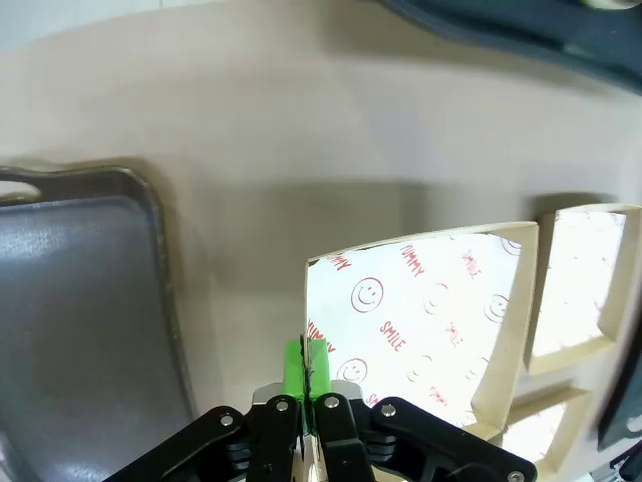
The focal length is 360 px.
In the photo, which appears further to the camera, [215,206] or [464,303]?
[215,206]

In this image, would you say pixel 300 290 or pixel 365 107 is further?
pixel 300 290

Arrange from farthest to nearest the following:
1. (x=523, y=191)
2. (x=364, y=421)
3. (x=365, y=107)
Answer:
(x=523, y=191) → (x=365, y=107) → (x=364, y=421)

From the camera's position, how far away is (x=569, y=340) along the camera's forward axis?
0.992 ft

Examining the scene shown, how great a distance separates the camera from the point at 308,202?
0.782 feet

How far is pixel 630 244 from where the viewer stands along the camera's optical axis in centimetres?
28.1

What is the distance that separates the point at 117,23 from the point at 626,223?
0.48 meters

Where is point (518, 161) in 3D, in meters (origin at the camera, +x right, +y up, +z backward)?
(0.158, 0.068, -0.247)

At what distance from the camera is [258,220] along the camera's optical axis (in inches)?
9.35

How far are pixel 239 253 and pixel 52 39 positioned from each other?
217 mm

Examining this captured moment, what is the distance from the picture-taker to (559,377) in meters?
0.32

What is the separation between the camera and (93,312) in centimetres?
23.5

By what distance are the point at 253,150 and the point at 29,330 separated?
23.8 centimetres

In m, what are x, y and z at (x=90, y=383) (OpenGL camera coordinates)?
(-0.186, -0.112, -0.249)

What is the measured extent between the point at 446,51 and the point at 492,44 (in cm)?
4.2

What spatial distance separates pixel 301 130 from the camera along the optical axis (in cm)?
22.5

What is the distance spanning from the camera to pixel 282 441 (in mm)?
84

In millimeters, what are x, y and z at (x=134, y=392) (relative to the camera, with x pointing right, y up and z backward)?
(-146, -116, -254)

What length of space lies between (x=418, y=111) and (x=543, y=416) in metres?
0.36

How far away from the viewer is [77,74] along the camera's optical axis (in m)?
0.19

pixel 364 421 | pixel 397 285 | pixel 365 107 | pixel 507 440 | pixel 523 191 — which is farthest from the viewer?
pixel 507 440

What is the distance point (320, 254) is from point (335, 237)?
0.02 meters

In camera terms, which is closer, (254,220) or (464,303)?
(464,303)
